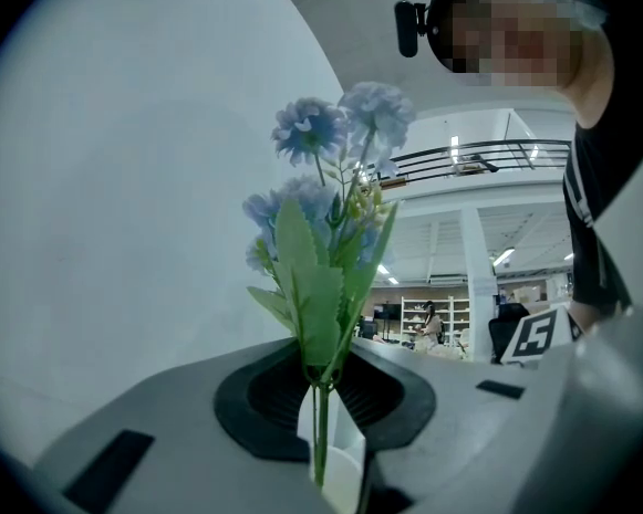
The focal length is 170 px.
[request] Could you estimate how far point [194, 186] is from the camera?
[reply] 13.4 cm
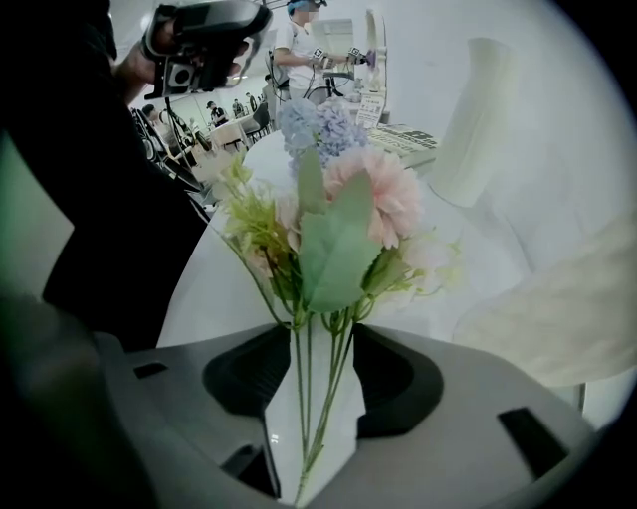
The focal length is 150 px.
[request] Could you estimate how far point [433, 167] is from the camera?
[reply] 20.7 cm
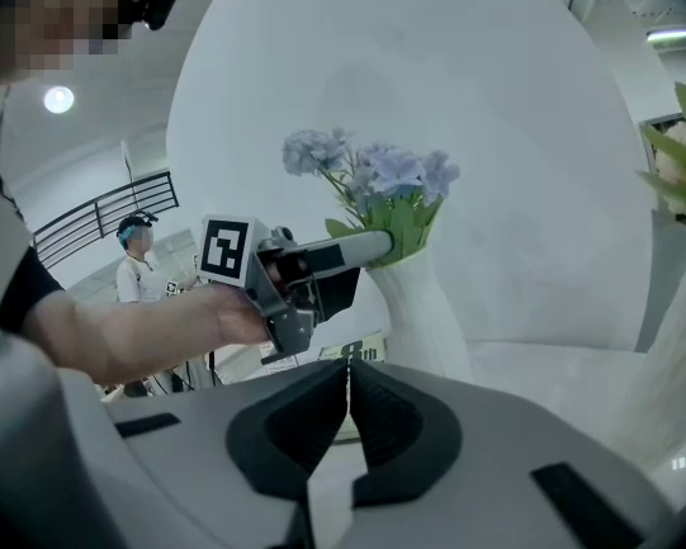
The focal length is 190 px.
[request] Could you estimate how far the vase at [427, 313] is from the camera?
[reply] 19.7 cm
